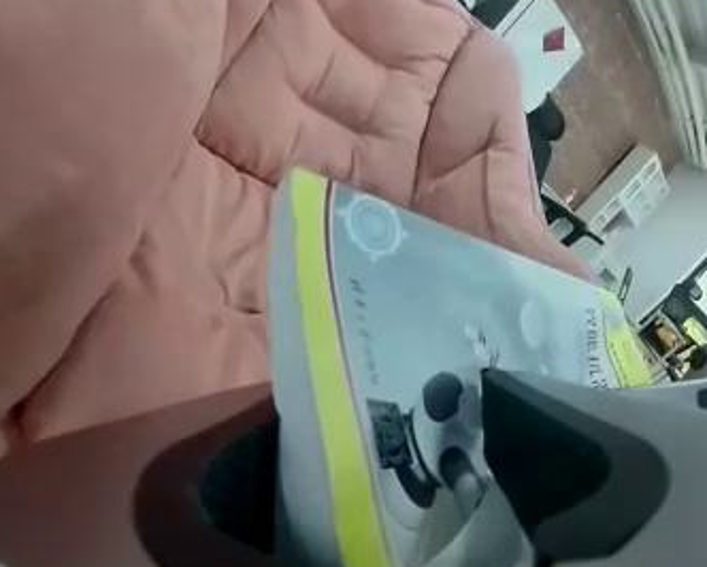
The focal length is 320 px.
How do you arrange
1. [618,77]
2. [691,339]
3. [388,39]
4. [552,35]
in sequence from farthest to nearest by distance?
[691,339] → [618,77] → [552,35] → [388,39]

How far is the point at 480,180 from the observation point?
0.460m

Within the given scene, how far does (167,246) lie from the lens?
31.2 cm

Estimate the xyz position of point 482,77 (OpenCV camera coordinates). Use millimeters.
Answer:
(245, -395, 506)

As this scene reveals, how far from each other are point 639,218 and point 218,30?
4740mm

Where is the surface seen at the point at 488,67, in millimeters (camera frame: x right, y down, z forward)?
(264, -427, 508)

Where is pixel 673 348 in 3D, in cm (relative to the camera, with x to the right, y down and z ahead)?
(334.2, 88.6, 249.5)

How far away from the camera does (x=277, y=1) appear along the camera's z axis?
353mm

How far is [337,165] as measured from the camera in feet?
1.516

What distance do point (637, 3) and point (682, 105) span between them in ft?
4.799

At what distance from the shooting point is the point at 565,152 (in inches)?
100.42

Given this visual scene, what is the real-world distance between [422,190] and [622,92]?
11.026 ft

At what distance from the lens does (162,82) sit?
215mm

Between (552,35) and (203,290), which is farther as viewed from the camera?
(552,35)

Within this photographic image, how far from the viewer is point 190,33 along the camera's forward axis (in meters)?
0.217

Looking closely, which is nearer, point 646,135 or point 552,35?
point 552,35

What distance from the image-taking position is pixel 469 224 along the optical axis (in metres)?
0.437

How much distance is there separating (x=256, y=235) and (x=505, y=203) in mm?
346

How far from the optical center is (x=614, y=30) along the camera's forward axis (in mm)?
1644

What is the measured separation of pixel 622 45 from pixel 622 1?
42.1 centimetres

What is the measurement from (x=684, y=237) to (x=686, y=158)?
1.181 m

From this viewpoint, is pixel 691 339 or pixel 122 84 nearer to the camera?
pixel 122 84

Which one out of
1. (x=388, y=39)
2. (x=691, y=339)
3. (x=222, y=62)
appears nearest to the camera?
(x=222, y=62)
